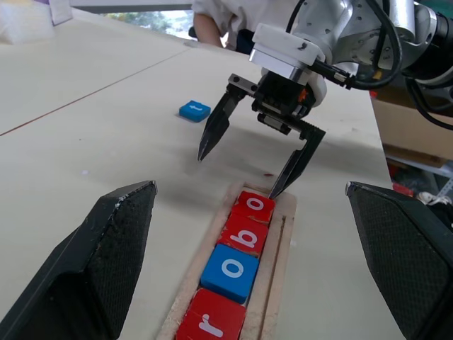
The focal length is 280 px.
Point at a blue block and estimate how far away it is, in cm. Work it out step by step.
Position in the image: (228, 274)
Edges: (208, 262), (253, 283)
Size in pixels = sqrt((253 - 208)**2 + (283 - 262)**2) = 50 px
Physical size ~ 3.3 cm
Depth = focal length * physical size / size in pixels = 280 * 3.3 / 50 = 18.5 cm
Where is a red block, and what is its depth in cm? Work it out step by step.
Position in the image: (243, 234)
Edges: (223, 227), (264, 241)
Size in pixels = sqrt((264 - 223)**2 + (241 - 227)**2) = 43 px
Physical size ~ 3.3 cm
Depth = focal length * physical size / size in pixels = 280 * 3.3 / 43 = 21.5 cm
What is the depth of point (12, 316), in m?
0.051
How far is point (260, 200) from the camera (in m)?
0.251
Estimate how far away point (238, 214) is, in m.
0.233
